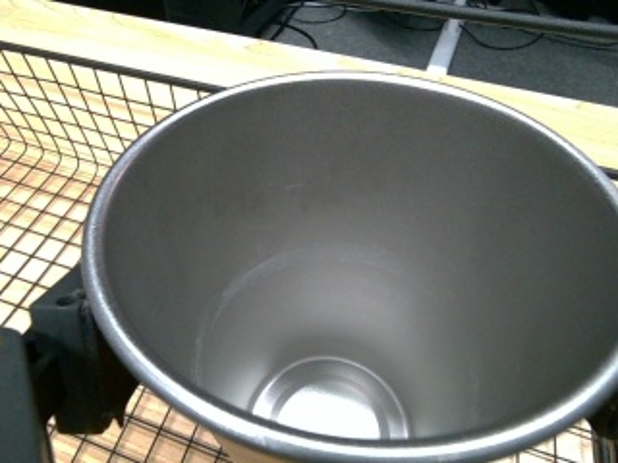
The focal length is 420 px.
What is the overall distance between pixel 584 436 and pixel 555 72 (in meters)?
1.560

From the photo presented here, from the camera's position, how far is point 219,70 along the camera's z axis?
30.7 centimetres

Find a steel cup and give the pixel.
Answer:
(356,280)

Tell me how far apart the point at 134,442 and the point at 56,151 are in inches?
6.83

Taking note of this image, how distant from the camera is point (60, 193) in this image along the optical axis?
0.758ft

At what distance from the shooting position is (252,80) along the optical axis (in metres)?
0.300

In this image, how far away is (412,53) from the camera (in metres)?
1.505

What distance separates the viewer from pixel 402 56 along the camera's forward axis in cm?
149.4

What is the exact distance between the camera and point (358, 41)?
155.4 cm

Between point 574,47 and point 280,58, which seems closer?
point 280,58

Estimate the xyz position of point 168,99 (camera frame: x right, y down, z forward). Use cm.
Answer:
(-9.7, -9.1, 28.7)

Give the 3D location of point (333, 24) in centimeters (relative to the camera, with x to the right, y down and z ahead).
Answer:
(9.4, -80.9, 163.1)

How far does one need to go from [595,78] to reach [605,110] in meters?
1.404

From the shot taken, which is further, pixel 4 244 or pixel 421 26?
pixel 421 26

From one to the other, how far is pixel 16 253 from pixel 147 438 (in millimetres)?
120

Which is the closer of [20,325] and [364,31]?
[20,325]

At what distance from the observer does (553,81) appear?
1375mm

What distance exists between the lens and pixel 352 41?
1553 mm
